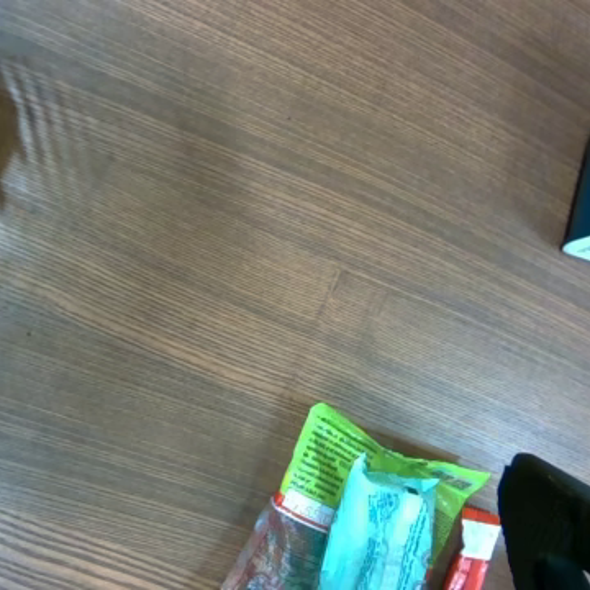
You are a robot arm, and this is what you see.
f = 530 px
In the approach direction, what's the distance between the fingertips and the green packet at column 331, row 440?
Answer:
Along where the gripper points, the separation between its tips and the green packet at column 331, row 440 is 19.1 cm.
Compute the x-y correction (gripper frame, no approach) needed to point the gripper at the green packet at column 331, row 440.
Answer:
The sideways and vertical offset from the gripper's axis to the green packet at column 331, row 440 is 5.9 cm to the right and 15.7 cm down.
